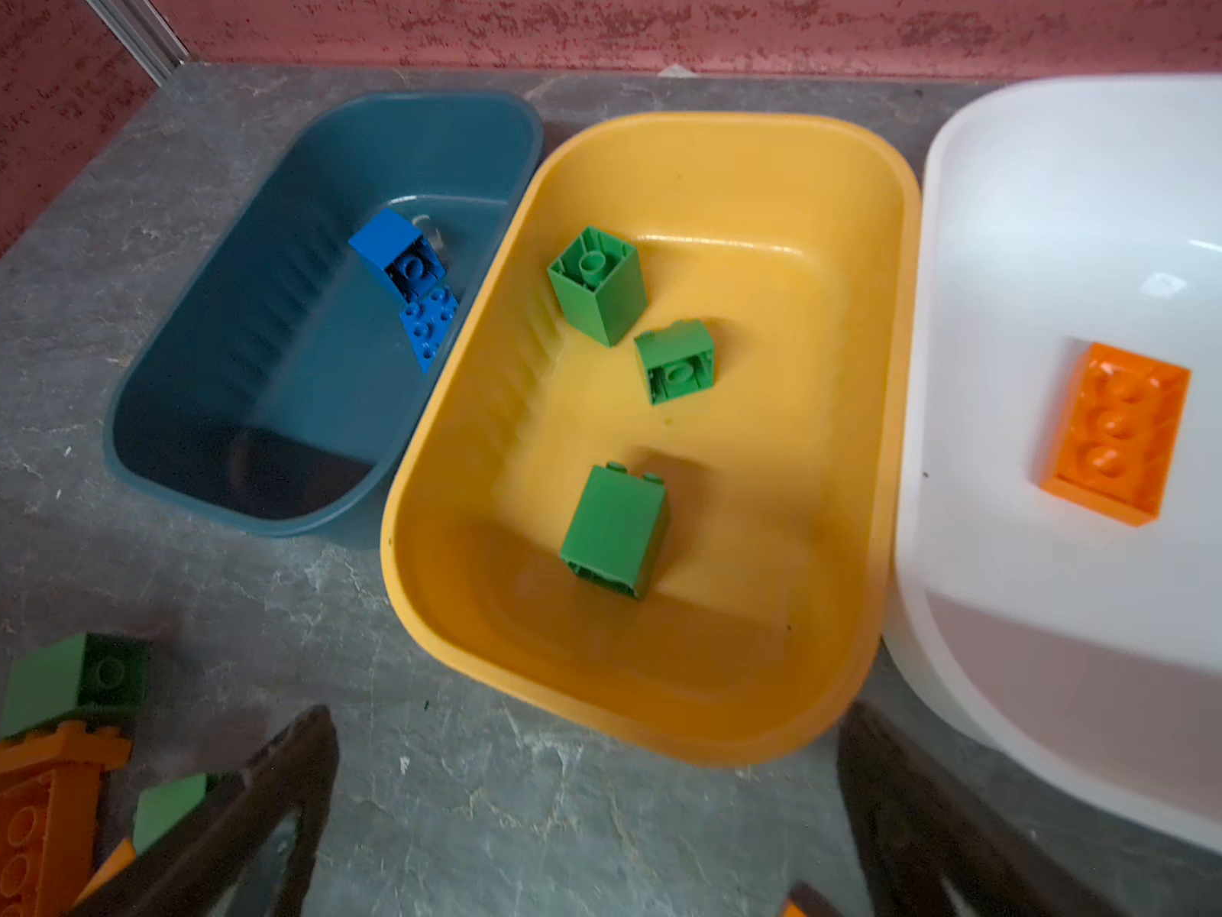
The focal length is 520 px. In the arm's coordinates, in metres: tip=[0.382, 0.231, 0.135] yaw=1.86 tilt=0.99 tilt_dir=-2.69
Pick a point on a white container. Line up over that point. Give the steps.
White container: pixel (1120, 651)
Going straight down, the gripper lands at: (620, 741)
Gap right in the image ≈ 0.166 m
Gap up in the image ≈ 0.025 m
Image right, in the arm's axes = (cos(yaw), sin(yaw)) = (cos(1.86), sin(1.86)) = (-0.285, 0.958)
Image up, in the arm's axes = (-sin(yaw), cos(yaw)) = (-0.958, -0.285)
Move = gap right · image right + gap up · image up = 0.166 · (-0.285, 0.958) + 0.025 · (-0.958, -0.285) = (-0.071, 0.152) m
Target = tip + move = (0.382, 0.231) + (-0.071, 0.152) = (0.311, 0.383) m
Distance to move = √((-0.071)² + 0.152²) = 0.168 m
Lined up already (within 0.02 m)? 0.168 ≥ 0.02, so no
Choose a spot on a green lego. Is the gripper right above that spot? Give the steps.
Green lego: pixel (621, 520)
Going straight down, the gripper lands at: (620, 741)
Gap right in the image ≈ 0.000 m
Gap up in the image ≈ 0.071 m
Image right, in the arm's axes = (cos(yaw), sin(yaw)) = (cos(1.86), sin(1.86)) = (-0.285, 0.958)
Image up, in the arm's axes = (-sin(yaw), cos(yaw)) = (-0.958, -0.285)
Move = gap right · image right + gap up · image up = 0.000 · (-0.285, 0.958) + 0.071 · (-0.958, -0.285) = (-0.068, -0.020) m
Target = tip + move = (0.382, 0.231) + (-0.068, -0.020) = (0.314, 0.211) m
Distance to move = √((-0.068)² + (-0.020)²) = 0.071 m
Lined up (within 0.02 m)? 0.071 ≥ 0.02, so no
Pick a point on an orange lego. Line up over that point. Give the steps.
Orange lego: pixel (1110, 460)
Going straight down, the gripper lands at: (620, 741)
Gap right in the image ≈ 0.182 m
Gap up in the image ≈ 0.086 m
Image right, in the arm's axes = (cos(yaw), sin(yaw)) = (cos(1.86), sin(1.86)) = (-0.285, 0.958)
Image up, in the arm's axes = (-sin(yaw), cos(yaw)) = (-0.958, -0.285)
Move = gap right · image right + gap up · image up = 0.182 · (-0.285, 0.958) + 0.086 · (-0.958, -0.285) = (-0.134, 0.150) m
Target = tip + move = (0.382, 0.231) + (-0.134, 0.150) = (0.248, 0.381) m
Distance to move = √((-0.134)² + 0.150²) = 0.201 m
Lined up already (within 0.02 m)? 0.201 ≥ 0.02, so no
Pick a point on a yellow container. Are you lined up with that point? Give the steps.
Yellow container: pixel (764, 208)
Going straight down, the gripper lands at: (620, 741)
Gap right in the image ≈ 0.079 m
Gap up in the image ≈ 0.222 m
Image right, in the arm's axes = (cos(yaw), sin(yaw)) = (cos(1.86), sin(1.86)) = (-0.285, 0.958)
Image up, in the arm's axes = (-sin(yaw), cos(yaw)) = (-0.958, -0.285)
Move = gap right · image right + gap up · image up = 0.079 · (-0.285, 0.958) + 0.222 · (-0.958, -0.285) = (-0.235, 0.012) m
Target = tip + move = (0.382, 0.231) + (-0.235, 0.012) = (0.147, 0.243) m
Distance to move = √((-0.235)² + 0.012²) = 0.235 m
Lined up (within 0.02 m)? 0.235 ≥ 0.02, so no
